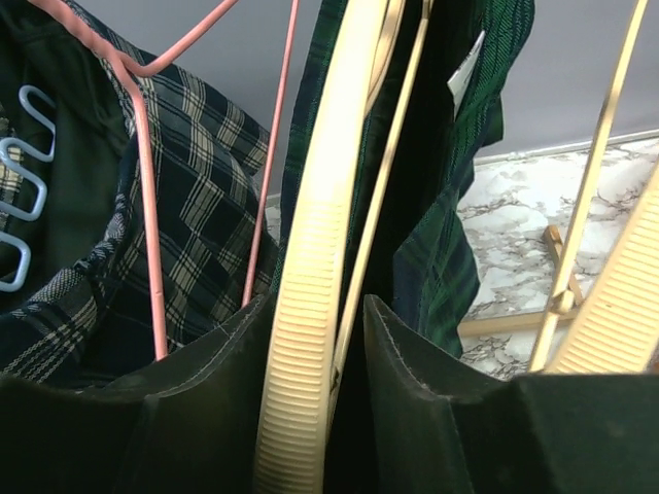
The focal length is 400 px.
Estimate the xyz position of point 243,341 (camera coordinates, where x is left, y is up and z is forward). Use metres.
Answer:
(0.022, -0.022, 0.100)

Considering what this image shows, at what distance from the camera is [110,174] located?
271 millimetres

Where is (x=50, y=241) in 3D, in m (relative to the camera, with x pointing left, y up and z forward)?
(0.174, 0.007, 0.247)

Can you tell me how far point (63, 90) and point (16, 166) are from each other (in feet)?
0.20

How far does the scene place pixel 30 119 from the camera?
0.27 metres

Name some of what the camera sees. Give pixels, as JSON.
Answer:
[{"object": "skirt", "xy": [453, 206]}, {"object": "ribbed cream hanger", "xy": [310, 310]}, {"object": "pink wire hanger", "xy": [148, 204]}]

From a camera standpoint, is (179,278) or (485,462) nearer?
(485,462)

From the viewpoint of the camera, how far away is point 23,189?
254mm

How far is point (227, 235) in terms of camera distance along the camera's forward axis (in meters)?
0.45

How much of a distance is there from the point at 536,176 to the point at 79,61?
0.63 metres

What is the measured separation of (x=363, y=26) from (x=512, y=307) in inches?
21.23

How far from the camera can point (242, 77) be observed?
52.9 centimetres

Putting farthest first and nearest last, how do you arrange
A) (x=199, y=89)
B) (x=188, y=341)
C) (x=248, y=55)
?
1. (x=248, y=55)
2. (x=199, y=89)
3. (x=188, y=341)

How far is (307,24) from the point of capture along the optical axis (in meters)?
0.47

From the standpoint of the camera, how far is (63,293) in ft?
0.52

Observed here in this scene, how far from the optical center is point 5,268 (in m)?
0.23

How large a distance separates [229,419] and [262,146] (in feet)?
1.84

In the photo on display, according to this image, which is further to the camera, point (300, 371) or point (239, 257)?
point (239, 257)
